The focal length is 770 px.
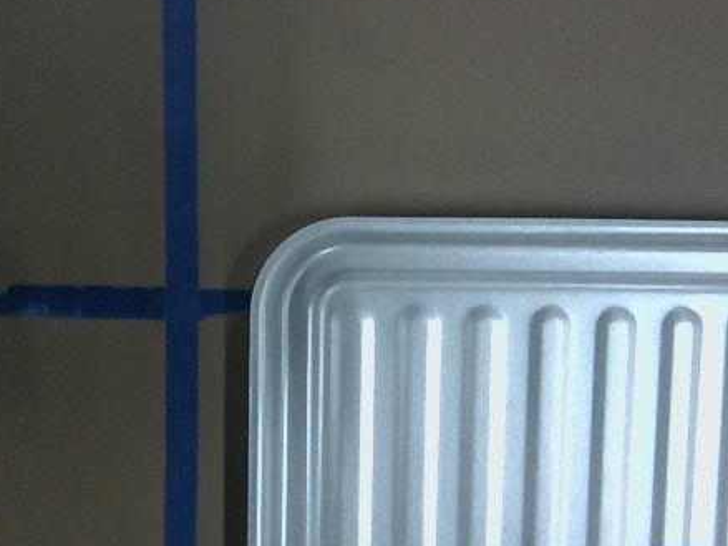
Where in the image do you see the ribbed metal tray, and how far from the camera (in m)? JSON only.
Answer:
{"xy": [558, 276], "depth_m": 0.235}

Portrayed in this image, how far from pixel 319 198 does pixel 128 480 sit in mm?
104

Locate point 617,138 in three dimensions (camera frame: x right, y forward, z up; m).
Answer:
(0.077, 0.236, 0.041)

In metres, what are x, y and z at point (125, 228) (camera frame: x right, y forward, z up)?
(-0.072, 0.232, 0.013)

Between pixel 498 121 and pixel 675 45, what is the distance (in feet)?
0.192

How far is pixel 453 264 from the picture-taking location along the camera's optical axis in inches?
9.20

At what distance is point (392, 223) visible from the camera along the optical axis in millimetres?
225

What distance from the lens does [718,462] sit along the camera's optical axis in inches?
9.39

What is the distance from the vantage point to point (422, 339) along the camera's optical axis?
9.23 inches

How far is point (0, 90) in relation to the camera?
0.229 metres

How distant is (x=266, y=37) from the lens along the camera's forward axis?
23.2cm

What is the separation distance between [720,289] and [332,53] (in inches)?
5.43

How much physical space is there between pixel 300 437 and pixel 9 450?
8.9 centimetres

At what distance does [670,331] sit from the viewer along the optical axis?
0.775ft

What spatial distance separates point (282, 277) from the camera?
0.227 metres
